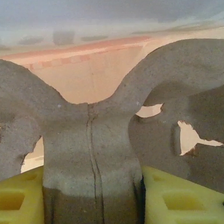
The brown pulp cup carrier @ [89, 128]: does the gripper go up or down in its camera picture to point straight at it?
up
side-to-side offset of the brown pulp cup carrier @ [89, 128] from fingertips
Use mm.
left: 2
